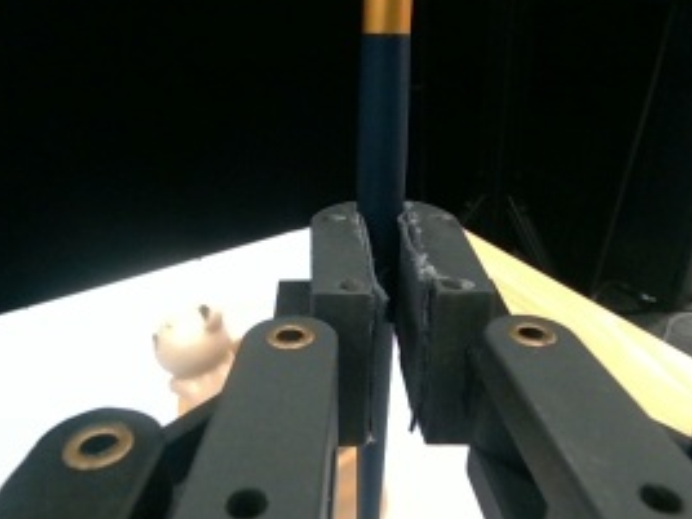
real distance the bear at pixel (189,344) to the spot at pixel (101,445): 5 in.
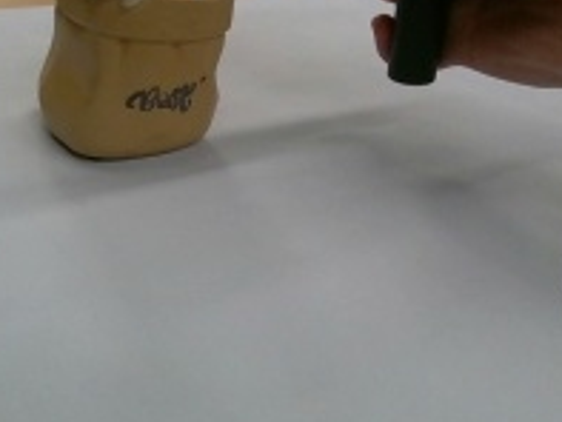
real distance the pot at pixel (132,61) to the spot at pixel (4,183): 3 in.
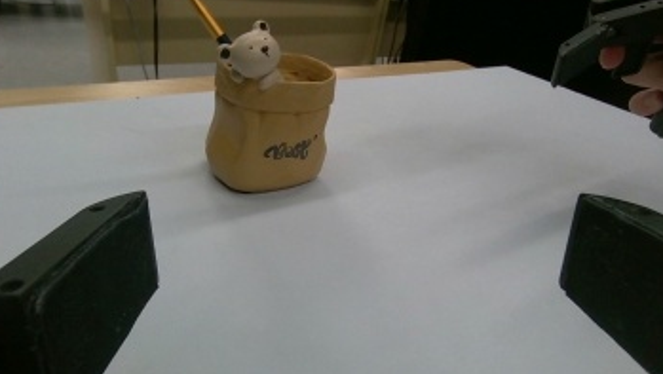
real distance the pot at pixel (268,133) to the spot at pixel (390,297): 5 in.
